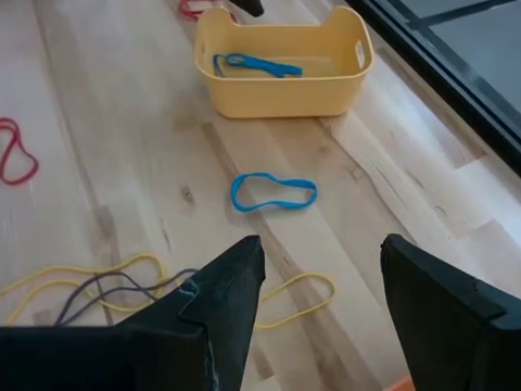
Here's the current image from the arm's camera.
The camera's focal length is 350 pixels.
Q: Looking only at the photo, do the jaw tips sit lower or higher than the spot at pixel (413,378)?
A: The jaw tips are higher in the photo.
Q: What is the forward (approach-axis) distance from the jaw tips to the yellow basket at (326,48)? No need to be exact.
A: 31 centimeters in the pointing direction.
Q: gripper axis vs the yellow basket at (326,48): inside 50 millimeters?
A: No
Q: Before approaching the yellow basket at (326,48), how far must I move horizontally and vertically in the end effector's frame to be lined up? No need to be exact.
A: The gripper should go 2 centimeters to the right and 7 centimeters up.
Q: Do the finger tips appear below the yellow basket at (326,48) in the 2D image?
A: Yes.
